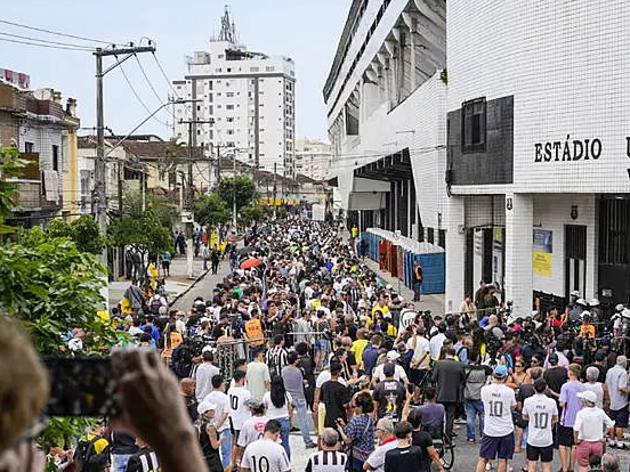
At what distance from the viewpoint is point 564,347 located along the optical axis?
1880 cm

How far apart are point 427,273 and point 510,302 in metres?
10.9

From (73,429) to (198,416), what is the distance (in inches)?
259

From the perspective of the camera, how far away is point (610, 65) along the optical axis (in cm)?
2394

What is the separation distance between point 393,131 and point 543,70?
74.2 feet

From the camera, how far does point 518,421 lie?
15.3 meters

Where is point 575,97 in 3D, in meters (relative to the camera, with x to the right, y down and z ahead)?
(6.82, -3.63, 25.10)

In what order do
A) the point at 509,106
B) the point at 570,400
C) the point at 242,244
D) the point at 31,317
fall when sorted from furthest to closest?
the point at 242,244 > the point at 509,106 > the point at 570,400 > the point at 31,317

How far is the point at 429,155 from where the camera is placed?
119 feet

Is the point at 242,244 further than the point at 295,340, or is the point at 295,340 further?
the point at 242,244

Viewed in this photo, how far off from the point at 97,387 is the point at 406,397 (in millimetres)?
13991

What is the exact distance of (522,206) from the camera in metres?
28.9

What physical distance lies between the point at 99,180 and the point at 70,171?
19233 mm

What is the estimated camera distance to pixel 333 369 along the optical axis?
1450cm

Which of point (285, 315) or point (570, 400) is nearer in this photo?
point (570, 400)

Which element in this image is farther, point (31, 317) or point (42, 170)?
point (42, 170)

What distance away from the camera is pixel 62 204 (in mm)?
41243

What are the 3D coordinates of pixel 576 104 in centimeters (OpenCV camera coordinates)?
(684, -345, 2506)

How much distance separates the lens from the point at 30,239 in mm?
7423

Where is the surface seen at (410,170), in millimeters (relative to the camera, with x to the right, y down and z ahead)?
(4611, -3175, 46801)

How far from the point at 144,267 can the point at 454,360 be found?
29.2 metres

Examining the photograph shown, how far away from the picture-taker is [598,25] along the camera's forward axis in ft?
79.2

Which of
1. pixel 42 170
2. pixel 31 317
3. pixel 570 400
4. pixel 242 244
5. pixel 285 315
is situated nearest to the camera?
pixel 31 317
